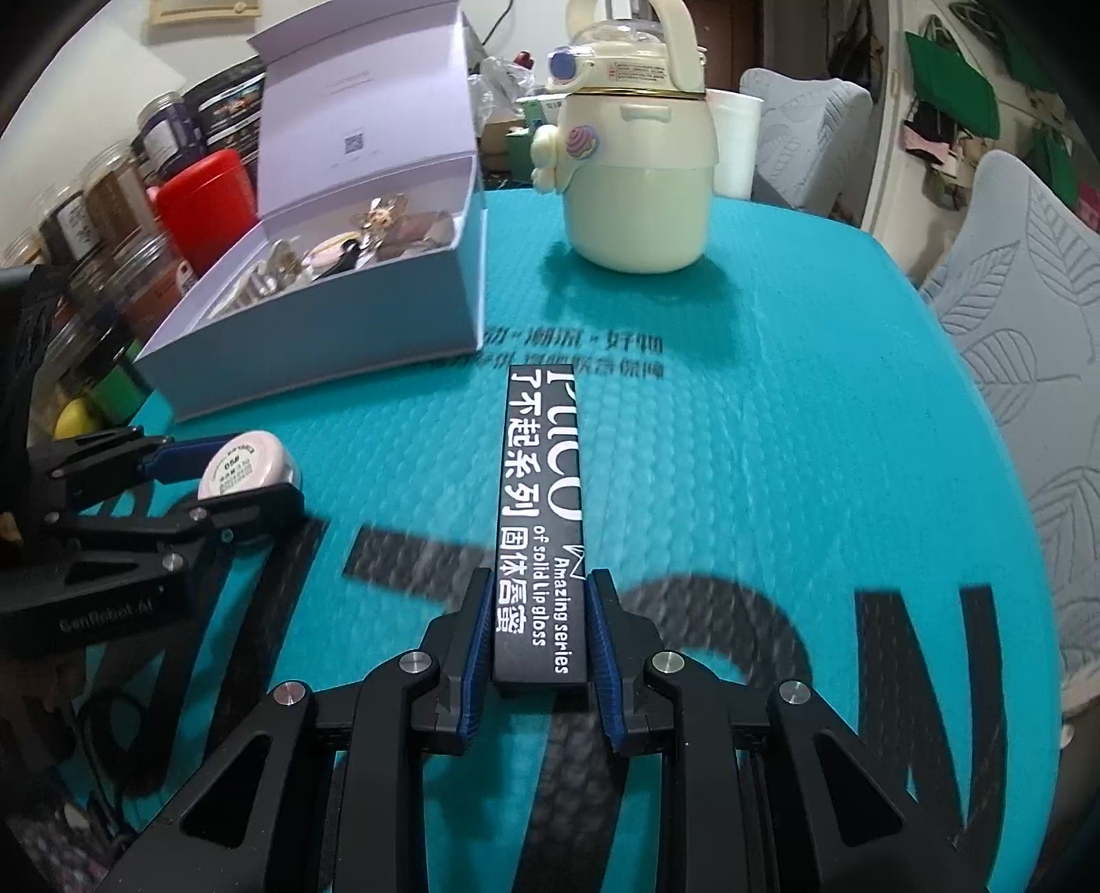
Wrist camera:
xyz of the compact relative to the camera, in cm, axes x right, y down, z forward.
[-12.1, -0.2, 14.4]
